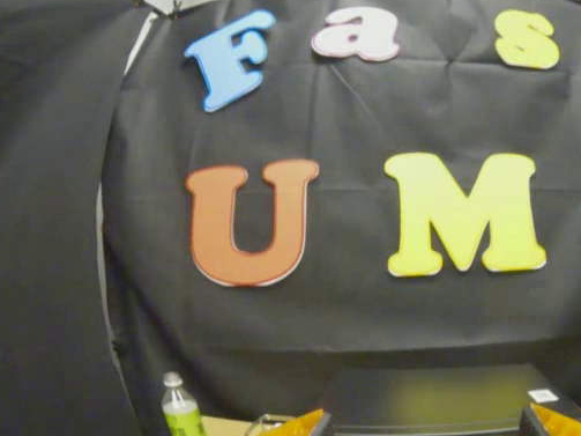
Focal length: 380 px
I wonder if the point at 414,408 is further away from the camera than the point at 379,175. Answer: nope
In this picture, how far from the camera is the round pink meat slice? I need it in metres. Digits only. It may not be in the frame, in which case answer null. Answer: null
